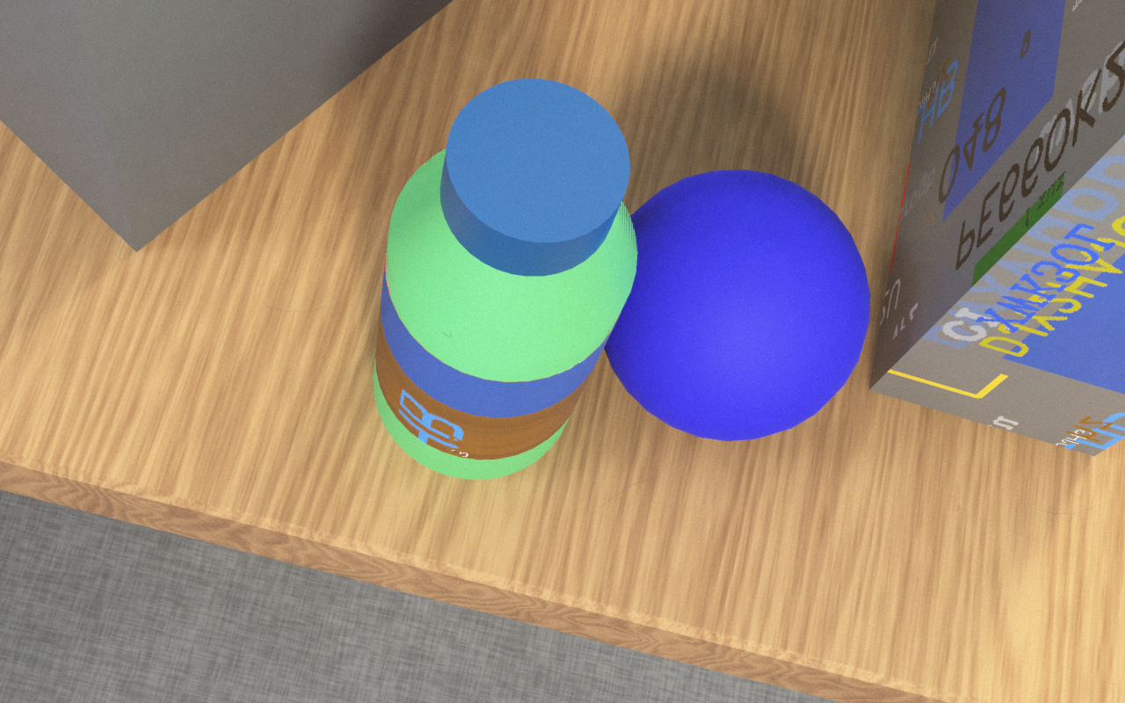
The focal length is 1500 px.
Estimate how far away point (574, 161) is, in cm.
24.3
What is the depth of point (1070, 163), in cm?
26.2
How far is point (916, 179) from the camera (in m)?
0.364
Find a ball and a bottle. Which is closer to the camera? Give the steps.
Ball: pixel (739, 306), depth ≈ 29.3 cm
Bottle: pixel (504, 279), depth ≈ 25.0 cm
Comparison: 25.0 < 29.3
Answer: bottle
